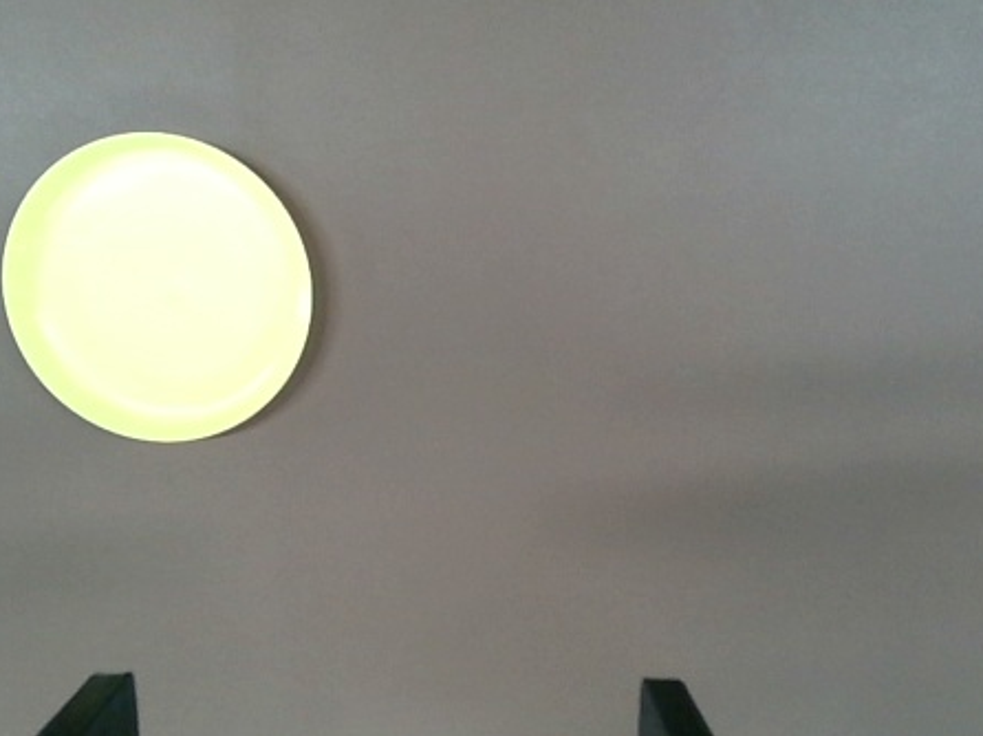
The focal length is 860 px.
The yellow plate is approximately 7.3 inches in width.
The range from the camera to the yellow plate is 20.6 inches.
